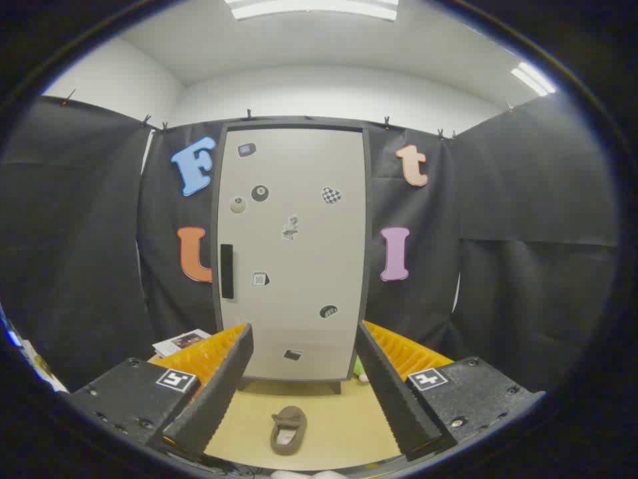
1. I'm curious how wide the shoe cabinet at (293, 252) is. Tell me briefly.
381 mm, roughly.
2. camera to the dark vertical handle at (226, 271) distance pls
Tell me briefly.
About 509 mm from the camera.
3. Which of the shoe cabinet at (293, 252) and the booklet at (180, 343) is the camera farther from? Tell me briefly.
The booklet is the more distant one.
